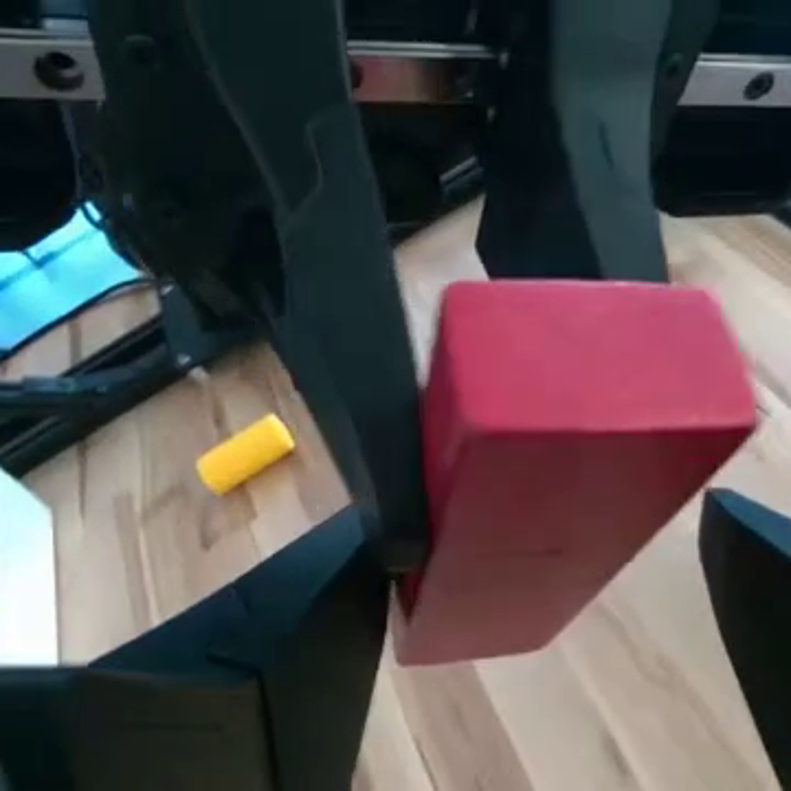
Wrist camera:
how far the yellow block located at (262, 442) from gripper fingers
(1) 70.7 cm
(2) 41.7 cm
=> (2) 41.7 cm
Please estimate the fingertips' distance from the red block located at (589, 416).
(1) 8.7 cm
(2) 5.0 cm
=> (2) 5.0 cm
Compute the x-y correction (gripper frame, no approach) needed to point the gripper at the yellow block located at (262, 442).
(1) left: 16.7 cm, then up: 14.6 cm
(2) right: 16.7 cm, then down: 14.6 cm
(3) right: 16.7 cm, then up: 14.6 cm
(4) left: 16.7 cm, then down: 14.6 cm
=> (4) left: 16.7 cm, then down: 14.6 cm
